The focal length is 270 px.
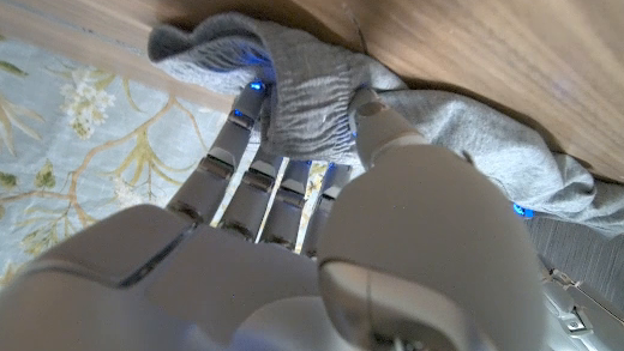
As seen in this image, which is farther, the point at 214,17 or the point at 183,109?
the point at 183,109

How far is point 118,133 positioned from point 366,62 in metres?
0.492

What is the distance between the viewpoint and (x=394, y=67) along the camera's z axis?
129 millimetres

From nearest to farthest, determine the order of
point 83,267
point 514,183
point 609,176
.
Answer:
point 83,267 < point 514,183 < point 609,176

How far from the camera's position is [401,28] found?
10.1 cm

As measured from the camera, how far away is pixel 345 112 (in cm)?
12.1

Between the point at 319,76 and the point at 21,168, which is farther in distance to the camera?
the point at 21,168

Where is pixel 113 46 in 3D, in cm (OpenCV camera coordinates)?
(-18.7, -11.3, 24.3)

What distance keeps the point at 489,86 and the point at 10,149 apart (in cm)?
61.0

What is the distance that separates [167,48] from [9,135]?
45.8 cm

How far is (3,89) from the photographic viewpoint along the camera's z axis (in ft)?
1.246

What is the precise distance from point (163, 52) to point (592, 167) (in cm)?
29.7

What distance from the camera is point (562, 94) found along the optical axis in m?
0.118

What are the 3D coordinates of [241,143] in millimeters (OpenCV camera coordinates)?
(-32, -13, 118)

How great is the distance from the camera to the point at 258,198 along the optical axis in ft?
0.364

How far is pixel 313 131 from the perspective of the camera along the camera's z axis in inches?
4.77

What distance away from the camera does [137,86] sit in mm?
454

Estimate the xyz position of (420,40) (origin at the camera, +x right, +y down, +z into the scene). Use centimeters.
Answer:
(4.1, -4.8, 10.5)

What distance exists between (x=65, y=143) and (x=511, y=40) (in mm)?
574

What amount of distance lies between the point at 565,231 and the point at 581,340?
6.074ft

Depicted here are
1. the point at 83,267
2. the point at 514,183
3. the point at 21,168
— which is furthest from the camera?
the point at 21,168

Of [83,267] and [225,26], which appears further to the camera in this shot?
[225,26]

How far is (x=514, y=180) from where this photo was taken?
0.185m
